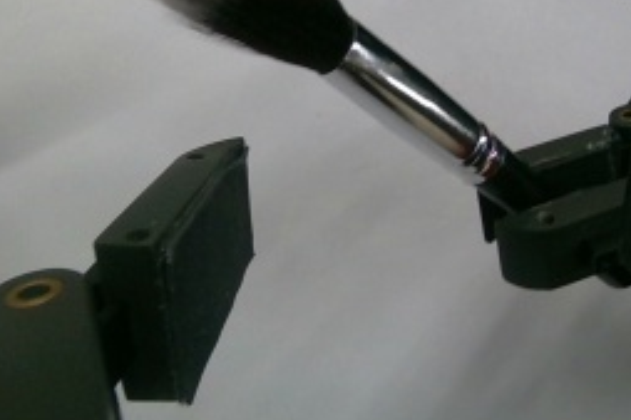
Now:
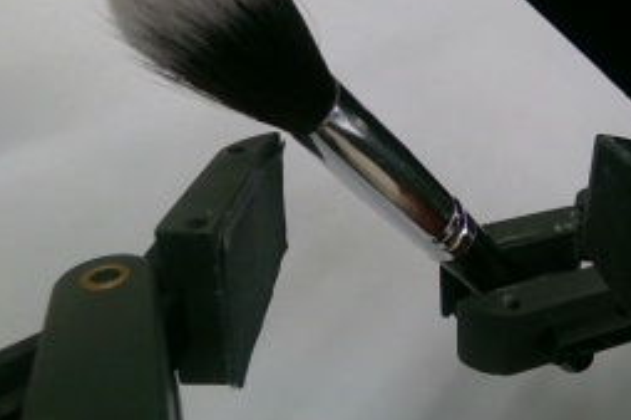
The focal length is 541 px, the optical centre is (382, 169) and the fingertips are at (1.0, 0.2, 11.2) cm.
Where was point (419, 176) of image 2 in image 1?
[444, 105]
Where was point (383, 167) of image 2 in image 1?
[406, 101]
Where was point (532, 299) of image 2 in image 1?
[566, 213]
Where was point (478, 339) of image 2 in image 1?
[518, 256]
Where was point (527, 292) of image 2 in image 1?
[561, 207]
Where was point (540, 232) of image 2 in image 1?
[572, 152]
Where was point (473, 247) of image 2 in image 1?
[503, 169]
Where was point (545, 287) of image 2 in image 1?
[578, 201]
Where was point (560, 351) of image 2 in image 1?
[597, 260]
